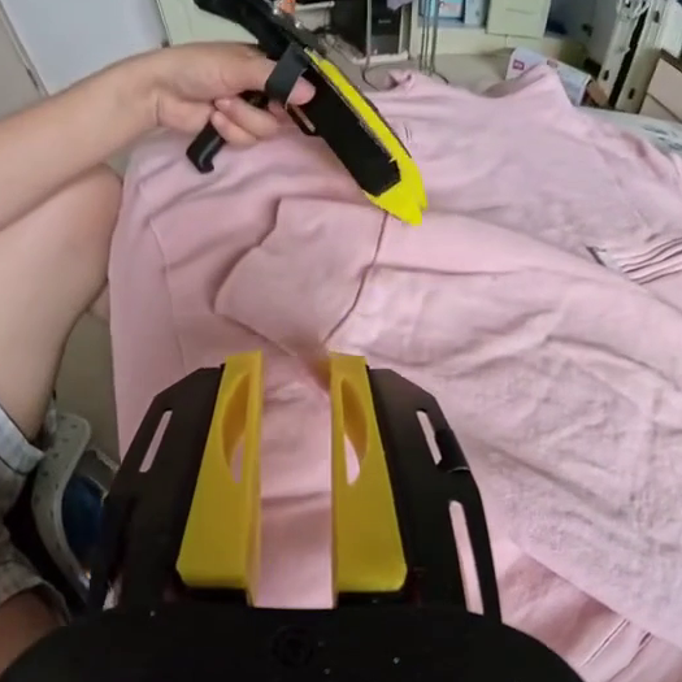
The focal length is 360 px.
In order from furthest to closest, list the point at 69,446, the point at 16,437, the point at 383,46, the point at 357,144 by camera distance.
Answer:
the point at 383,46
the point at 69,446
the point at 16,437
the point at 357,144

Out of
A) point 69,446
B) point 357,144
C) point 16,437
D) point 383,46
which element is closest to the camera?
point 357,144

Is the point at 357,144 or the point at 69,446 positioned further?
the point at 69,446

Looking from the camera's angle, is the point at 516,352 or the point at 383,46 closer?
the point at 516,352

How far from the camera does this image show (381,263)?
0.23m

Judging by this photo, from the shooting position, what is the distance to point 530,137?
36.2 centimetres

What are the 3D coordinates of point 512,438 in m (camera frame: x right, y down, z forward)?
(0.097, 0.052, 0.189)

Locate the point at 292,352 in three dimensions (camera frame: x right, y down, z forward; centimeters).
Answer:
(-2.7, 0.7, 20.7)

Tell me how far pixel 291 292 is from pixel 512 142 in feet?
1.04

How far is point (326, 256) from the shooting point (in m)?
0.23

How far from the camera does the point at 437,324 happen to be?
0.721 ft

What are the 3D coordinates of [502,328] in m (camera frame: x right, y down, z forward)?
(0.103, -0.009, 0.223)

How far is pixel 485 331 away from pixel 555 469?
0.299 feet

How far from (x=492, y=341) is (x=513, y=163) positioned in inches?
8.89

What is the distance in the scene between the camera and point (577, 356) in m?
0.22

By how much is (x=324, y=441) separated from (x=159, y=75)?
0.27 metres

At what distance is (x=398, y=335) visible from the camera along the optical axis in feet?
0.70

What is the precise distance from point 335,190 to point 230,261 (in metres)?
0.10

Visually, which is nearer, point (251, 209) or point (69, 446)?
point (251, 209)

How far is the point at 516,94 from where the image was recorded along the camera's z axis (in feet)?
1.35

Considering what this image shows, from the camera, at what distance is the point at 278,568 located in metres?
0.15

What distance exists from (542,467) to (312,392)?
0.443 ft

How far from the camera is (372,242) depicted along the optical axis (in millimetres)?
240
